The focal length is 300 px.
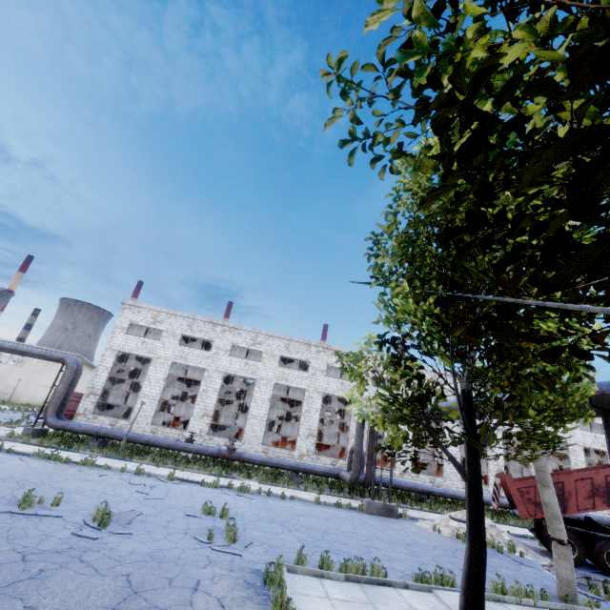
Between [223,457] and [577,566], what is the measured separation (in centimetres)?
1862

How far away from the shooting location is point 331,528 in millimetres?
12016

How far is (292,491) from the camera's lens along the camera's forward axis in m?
18.1

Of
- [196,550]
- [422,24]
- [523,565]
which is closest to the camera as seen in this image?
[422,24]

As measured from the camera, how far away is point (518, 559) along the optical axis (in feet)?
40.5

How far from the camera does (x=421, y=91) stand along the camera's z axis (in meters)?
2.28

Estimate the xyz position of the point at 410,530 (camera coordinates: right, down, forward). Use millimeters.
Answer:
(4861, 10405, 14078)

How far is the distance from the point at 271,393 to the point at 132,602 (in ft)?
71.2

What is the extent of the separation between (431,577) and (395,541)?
3955mm

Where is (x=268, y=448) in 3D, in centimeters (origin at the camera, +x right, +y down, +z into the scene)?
(-304, 1188, 2525)

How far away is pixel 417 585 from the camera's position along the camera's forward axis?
26.0ft

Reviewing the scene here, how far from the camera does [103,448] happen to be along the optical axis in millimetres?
20391

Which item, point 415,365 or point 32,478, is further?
point 32,478

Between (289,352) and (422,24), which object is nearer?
(422,24)

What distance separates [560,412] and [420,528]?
43.8 feet

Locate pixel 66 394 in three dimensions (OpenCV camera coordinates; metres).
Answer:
(-16.48, 6.15, 21.05)

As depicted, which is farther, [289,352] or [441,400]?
[289,352]

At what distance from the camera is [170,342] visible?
2681 centimetres

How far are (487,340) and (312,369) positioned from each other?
82.2 ft

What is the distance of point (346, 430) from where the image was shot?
144 ft

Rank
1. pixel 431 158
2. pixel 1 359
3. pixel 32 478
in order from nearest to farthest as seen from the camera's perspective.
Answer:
1. pixel 431 158
2. pixel 32 478
3. pixel 1 359

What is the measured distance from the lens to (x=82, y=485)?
11492mm

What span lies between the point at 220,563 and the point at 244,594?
4.64 feet
